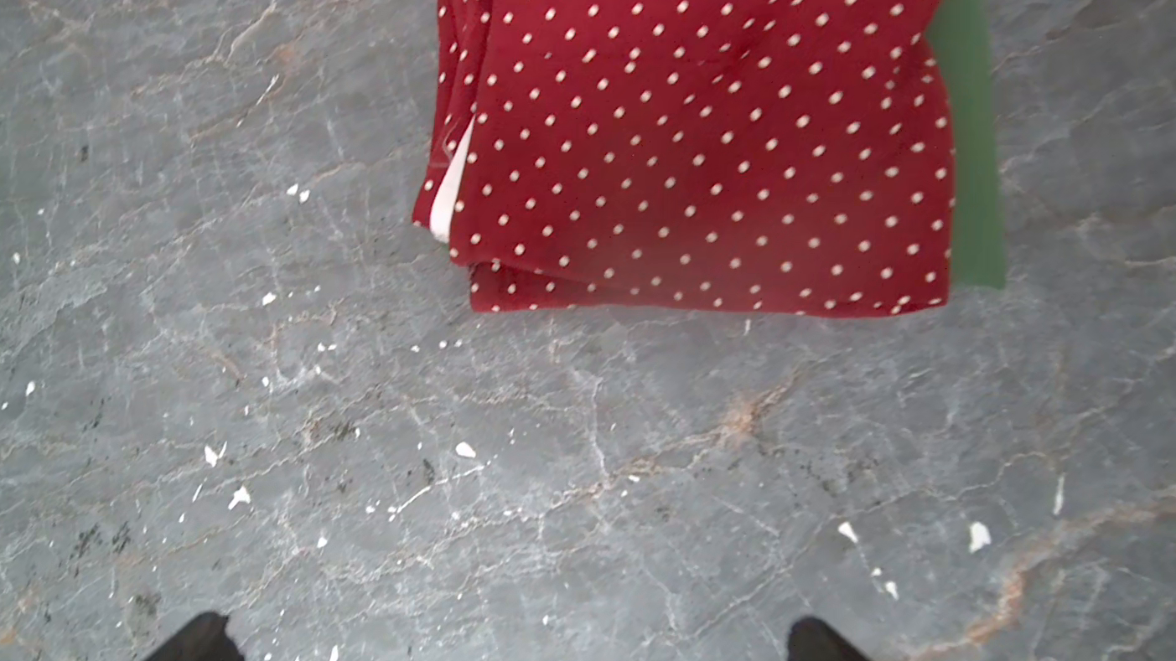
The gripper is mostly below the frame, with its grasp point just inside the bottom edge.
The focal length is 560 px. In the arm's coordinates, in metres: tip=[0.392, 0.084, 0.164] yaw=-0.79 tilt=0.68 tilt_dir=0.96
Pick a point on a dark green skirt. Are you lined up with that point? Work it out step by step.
Dark green skirt: at (974, 105)
Where the gripper would land if it went straight down: (569, 523)
Gap right in the picture ≈ 0.177 m
Gap up in the picture ≈ 0.167 m
Picture right, in the arm's axes = (cos(yaw), sin(yaw)) = (cos(-0.79), sin(-0.79)) = (0.704, -0.710)
Picture up, in the arm's axes = (-sin(yaw), cos(yaw)) = (0.710, 0.704)
Move = gap right × picture right + gap up × picture up = 0.177 × (0.704, -0.710) + 0.167 × (0.710, 0.704) = (0.243, -0.008) m
New position = tip + move = (0.392, 0.084) + (0.243, -0.008) = (0.635, 0.076) m
Length of the move = √(0.243² + (-0.008)²) = 0.243 m
Lined up (within 0.02 m)? 0.243 ≥ 0.02, so no
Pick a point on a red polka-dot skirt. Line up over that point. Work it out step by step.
Red polka-dot skirt: at (699, 78)
Where the gripper would land if it went straight down: (569, 523)
Gap right in the picture ≈ 0.053 m
Gap up in the picture ≈ 0.156 m
Picture right, in the arm's axes = (cos(yaw), sin(yaw)) = (cos(-0.79), sin(-0.79)) = (0.704, -0.710)
Picture up, in the arm's axes = (-sin(yaw), cos(yaw)) = (0.710, 0.704)
Move = gap right × picture right + gap up × picture up = 0.053 × (0.704, -0.710) + 0.156 × (0.710, 0.704) = (0.148, 0.072) m
New position = tip + move = (0.392, 0.084) + (0.148, 0.072) = (0.540, 0.156) m
Length of the move = √(0.148² + 0.072²) = 0.165 m
Lined up before the move (within 0.02 m)? 0.165 ≥ 0.02, so no
